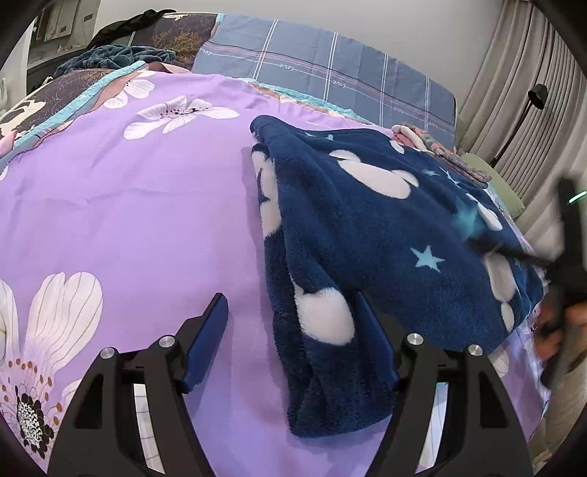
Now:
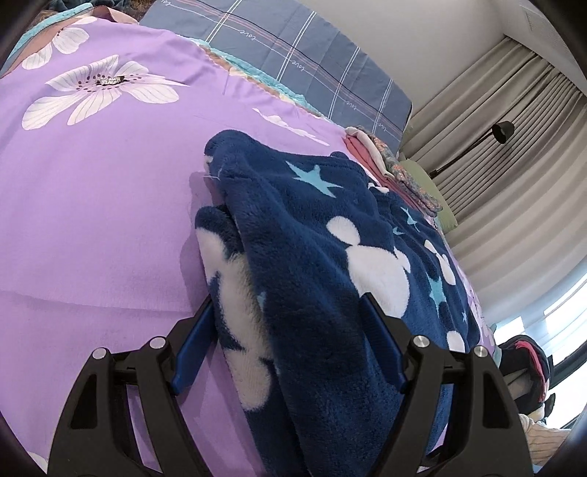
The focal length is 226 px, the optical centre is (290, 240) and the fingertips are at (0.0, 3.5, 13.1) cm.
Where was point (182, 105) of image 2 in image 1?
[242, 118]
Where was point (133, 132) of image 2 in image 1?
[212, 132]
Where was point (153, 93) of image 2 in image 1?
[220, 114]
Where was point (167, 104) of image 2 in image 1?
[232, 118]
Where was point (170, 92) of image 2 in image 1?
[232, 112]
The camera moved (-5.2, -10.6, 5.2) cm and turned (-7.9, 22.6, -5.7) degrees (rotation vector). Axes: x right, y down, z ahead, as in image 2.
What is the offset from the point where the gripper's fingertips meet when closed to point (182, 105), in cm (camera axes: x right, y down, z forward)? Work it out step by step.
Same point in image 1: (242, 118)
Lens distortion: large, but it has little effect on this depth
With the camera's turn undone = (242, 118) rotated by (7.9, -22.6, 5.7) degrees = (142, 34)
Parallax in y = 34 - 105 = -71 px
Pixels from centre = 34 - 240 = -206 px
Depth = (focal length * move down - pixels from centre * move ahead) / parallax = (226 * (-10.6) - (-206) * 5.2) / (-71) = (-2395.6 - (-1071.2)) / (-71) = -1324.4 / (-71) = 18.7 cm
Right of the camera: about -11.4 cm
Down from the camera: about -14.2 cm
From the fingertips = (right, down, depth) - fingertips = (-11.4, -14.2, 18.7) - (0.0, 3.5, 13.1) = (-11.4, -17.7, 5.6) cm
Between the fingers? no
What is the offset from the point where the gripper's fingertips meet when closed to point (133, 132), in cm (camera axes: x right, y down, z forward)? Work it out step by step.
Same point in image 1: (212, 132)
Lens distortion: large, but it has little effect on this depth
With the camera's turn undone = (212, 132) rotated by (7.9, -22.6, 5.7) degrees = (92, 38)
Parallax in y = 38 - 132 = -94 px
Pixels from centre = 38 - 240 = -202 px
Depth = (focal length * move down - pixels from centre * move ahead) / parallax = (226 * (-10.6) - (-202) * 5.2) / (-94) = (-2395.6 - (-1050.4)) / (-94) = -1345.2 / (-94) = 14.3 cm
Right of the camera: about -13.5 cm
Down from the camera: about -9.2 cm
From the fingertips = (right, down, depth) - fingertips = (-13.5, -9.2, 14.3) - (0.0, 3.5, 13.1) = (-13.5, -12.7, 1.2) cm
Between the fingers? no
